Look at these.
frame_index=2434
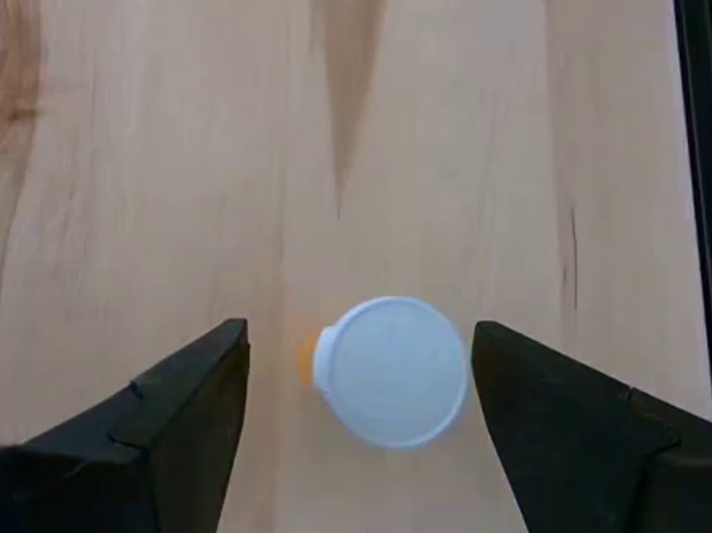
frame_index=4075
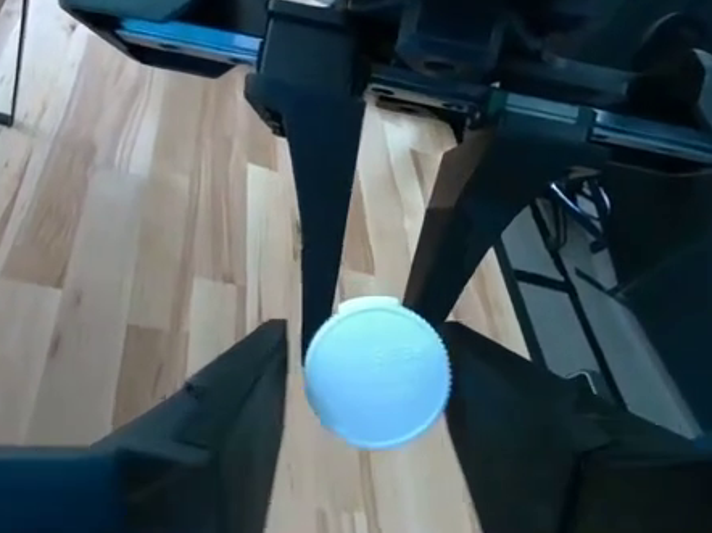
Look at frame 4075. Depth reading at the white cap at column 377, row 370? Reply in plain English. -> From the lens, the white cap at column 377, row 370 is about 93 mm away.
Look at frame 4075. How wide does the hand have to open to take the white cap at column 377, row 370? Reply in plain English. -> The real-world width of the white cap at column 377, row 370 is close to 26 mm.
